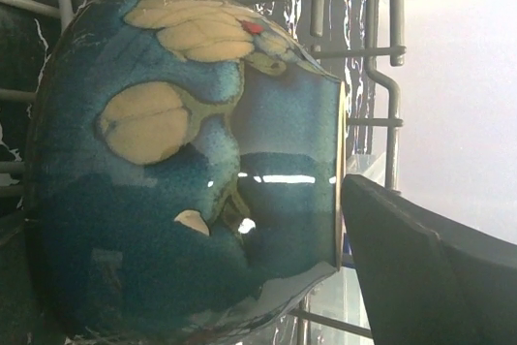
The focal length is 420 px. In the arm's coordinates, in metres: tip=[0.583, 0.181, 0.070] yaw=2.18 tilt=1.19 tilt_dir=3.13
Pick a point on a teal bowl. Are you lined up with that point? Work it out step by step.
Teal bowl: pixel (184, 160)
Spot straight below the gripper: (127, 170)
Offset right in the image ≈ -0.053 m, ignoring height (the point only appears right of the landing spot because of the viewpoint)
Offset up in the image ≈ 0.013 m
Image right, in the arm's axes = (cos(yaw), sin(yaw)) = (cos(2.18), sin(2.18)) = (-0.572, 0.820)
Image up, in the arm's axes = (-sin(yaw), cos(yaw)) = (-0.820, -0.572)
Move = offset right · image right + offset up · image up = -0.053 · (-0.572, 0.820) + 0.013 · (-0.820, -0.572) = (0.020, -0.051) m
New position = tip + move = (0.583, 0.181) + (0.020, -0.051) = (0.603, 0.130) m
Distance to move = √(0.020² + (-0.051)²) = 0.055 m
Lined up (within 0.02 m)? 0.055 ≥ 0.02, so no
